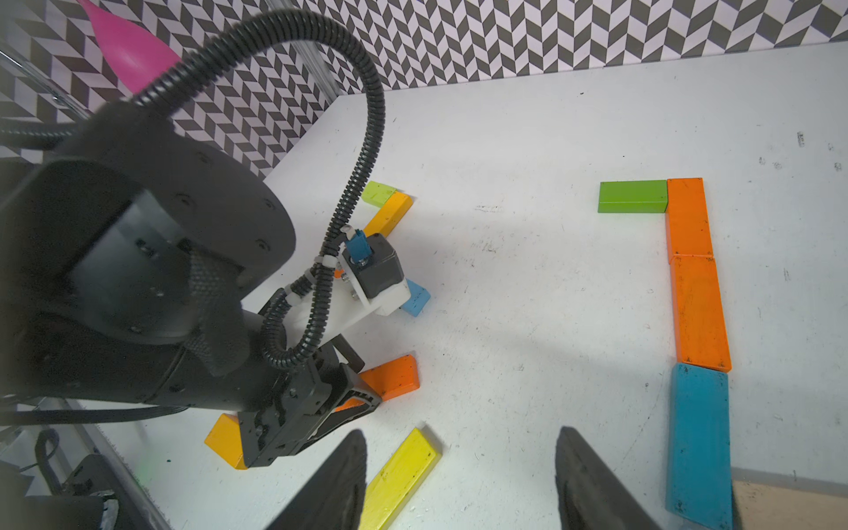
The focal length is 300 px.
- Looking at the image, is the green block @ x=632, y=197 situated on the gripper's left or right? Use a full sentence.
- In this image, the green block @ x=632, y=197 sits on the gripper's right.
- How far laterally do the gripper fingers have to travel to be aligned with the blue block @ x=700, y=441? I need it in cm. Use a full sentence.
- To be in line with the blue block @ x=700, y=441, the fingertips should slide 15.7 cm to the right.
- In the camera on the hand, the green block @ x=632, y=197 is how much up or down from the gripper center line? I need it in cm. Use a full sentence.
- For the arm to point straight at the green block @ x=632, y=197, its up/down shift in the gripper's own frame is 2.1 cm up.
- Would moving the gripper 10 cm in its pointing direction leave it still before the blue block @ x=700, y=441? Answer yes or no.
- No
- Please estimate how far the green block @ x=632, y=197 lies ahead of the gripper tips along its pointing axis. I need it in cm. Use a full sentence.
- The fingertips would draw even with the green block @ x=632, y=197 after a forward move of 23.3 cm.
